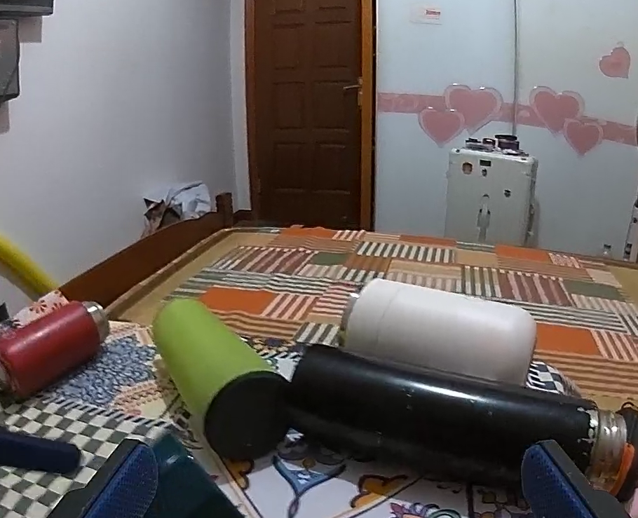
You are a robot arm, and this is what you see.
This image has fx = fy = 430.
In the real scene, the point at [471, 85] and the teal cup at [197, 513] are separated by 2.177 m, point to point.
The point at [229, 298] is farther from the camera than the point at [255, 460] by 0.714 m.
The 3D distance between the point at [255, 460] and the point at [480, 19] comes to 2.204 m.
